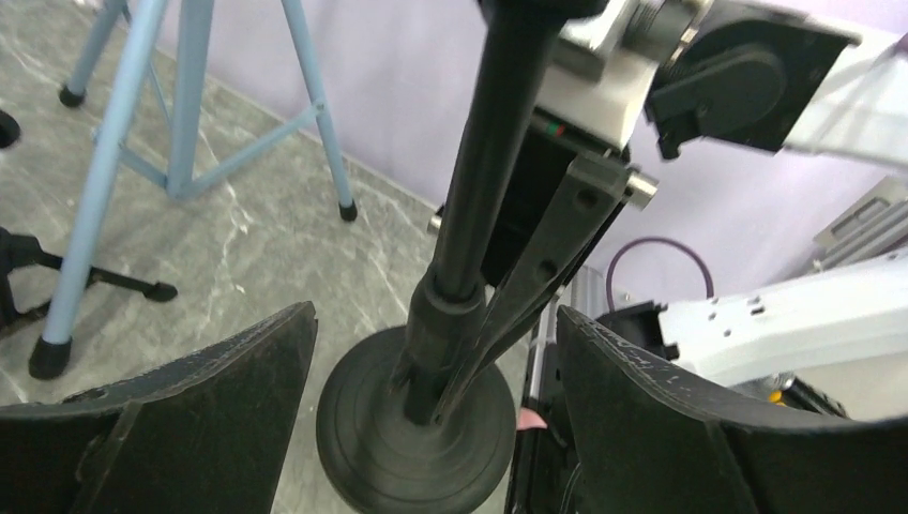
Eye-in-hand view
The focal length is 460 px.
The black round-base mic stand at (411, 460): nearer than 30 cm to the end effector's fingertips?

yes

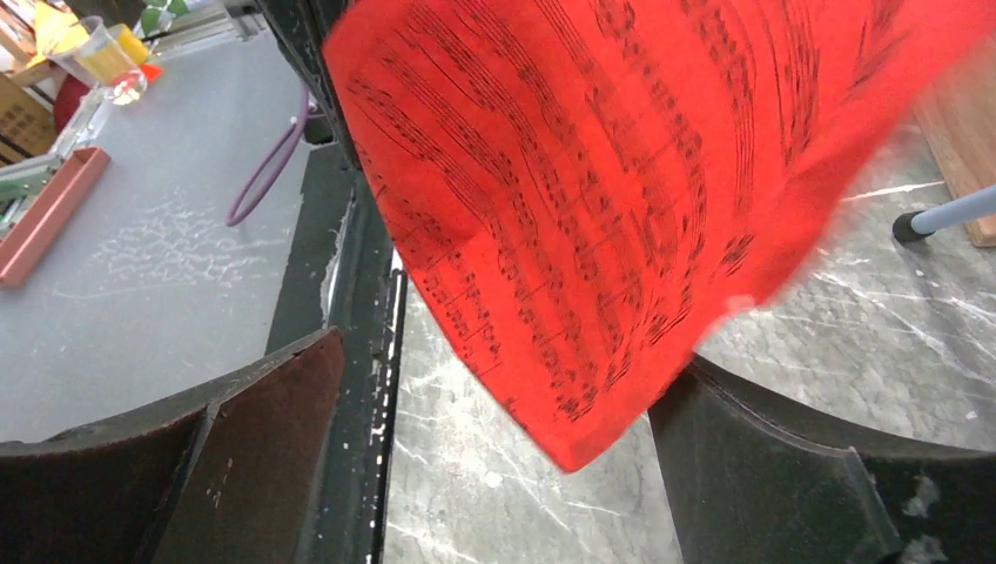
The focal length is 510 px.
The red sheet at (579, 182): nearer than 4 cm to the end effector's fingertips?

no

